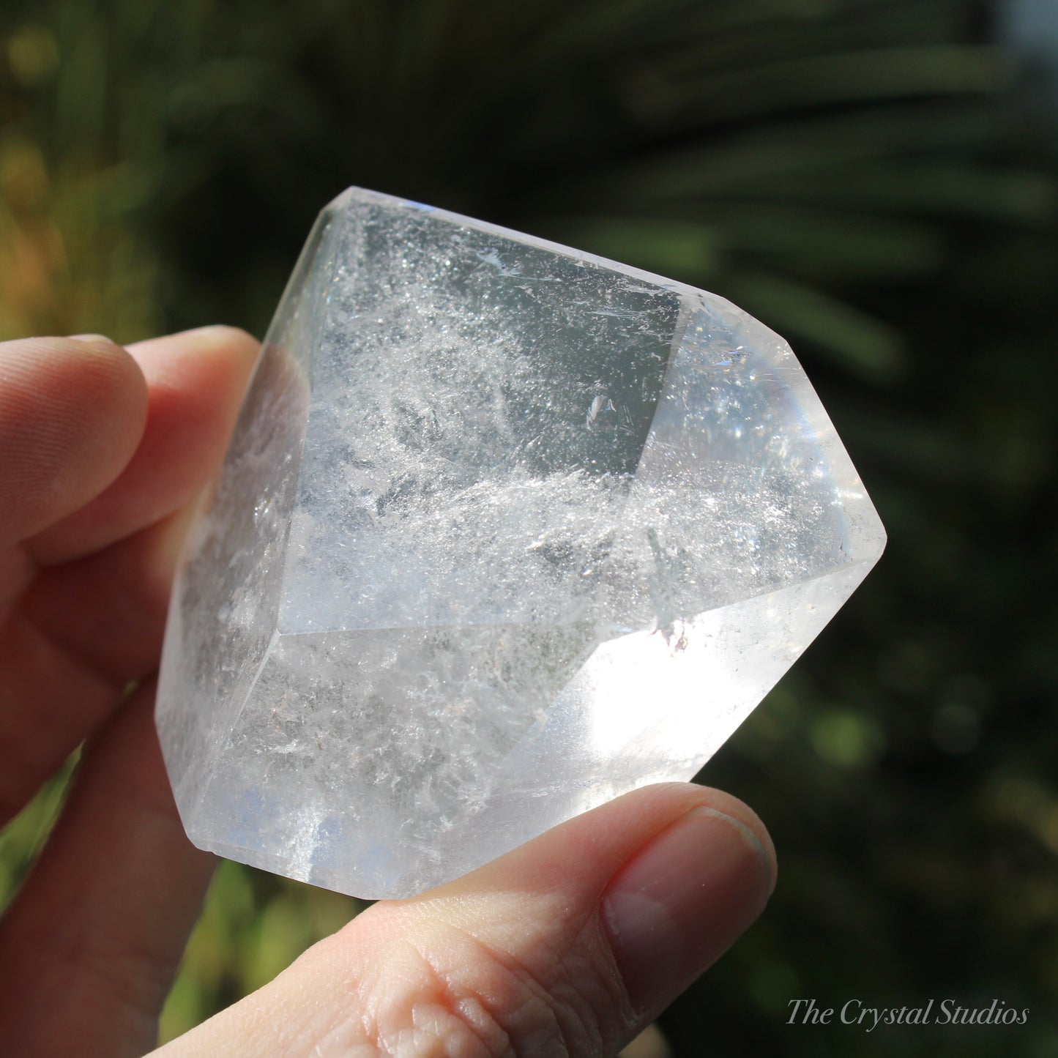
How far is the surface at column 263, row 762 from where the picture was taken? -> The camera is 4.4 inches from the surface at column 263, row 762.
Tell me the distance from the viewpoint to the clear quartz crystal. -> The depth is 4.3 inches.
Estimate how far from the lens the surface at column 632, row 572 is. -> Somewhere near 4.3 inches.
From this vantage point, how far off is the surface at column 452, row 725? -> I'd say 4.3 inches.
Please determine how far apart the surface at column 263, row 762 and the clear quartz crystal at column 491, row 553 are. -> Estimated: 1.0 inches.
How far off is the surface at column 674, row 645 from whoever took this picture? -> It's 4.3 inches away.
